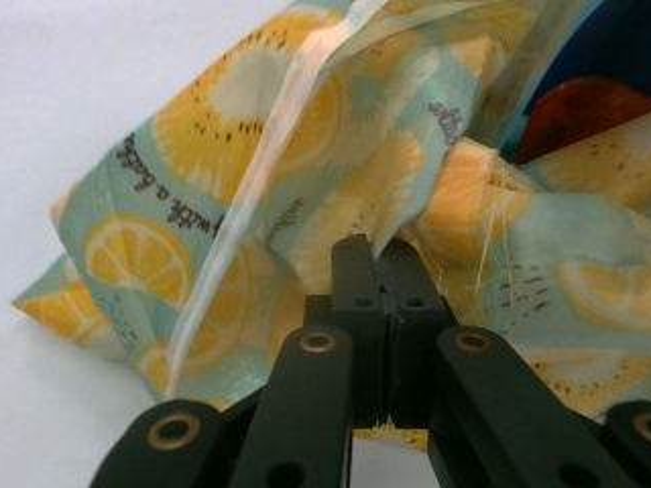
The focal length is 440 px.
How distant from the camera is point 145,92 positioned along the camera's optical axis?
7.85 inches

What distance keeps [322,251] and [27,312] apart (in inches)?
4.17

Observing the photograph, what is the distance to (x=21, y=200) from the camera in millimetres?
171

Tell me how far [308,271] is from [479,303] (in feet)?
0.133

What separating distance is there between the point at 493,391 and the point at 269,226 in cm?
6.1

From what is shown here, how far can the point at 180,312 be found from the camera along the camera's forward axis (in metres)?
0.107

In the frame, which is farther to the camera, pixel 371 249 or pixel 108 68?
pixel 108 68

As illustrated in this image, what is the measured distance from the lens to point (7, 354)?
14.8cm

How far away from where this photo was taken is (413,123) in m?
0.090

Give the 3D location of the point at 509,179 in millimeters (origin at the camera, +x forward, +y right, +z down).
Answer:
(92, 39, -13)

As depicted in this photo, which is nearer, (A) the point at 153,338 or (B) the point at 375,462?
(A) the point at 153,338

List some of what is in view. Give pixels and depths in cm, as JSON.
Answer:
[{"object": "fabric", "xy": [426, 218], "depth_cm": 9.2}]

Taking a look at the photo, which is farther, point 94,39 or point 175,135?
point 94,39

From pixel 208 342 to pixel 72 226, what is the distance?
0.139 feet

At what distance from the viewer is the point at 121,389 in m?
0.149

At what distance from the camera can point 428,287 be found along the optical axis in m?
0.081

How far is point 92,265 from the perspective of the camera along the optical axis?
0.347ft

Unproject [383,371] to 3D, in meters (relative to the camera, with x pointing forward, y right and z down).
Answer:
(0.079, 0.010, 0.023)
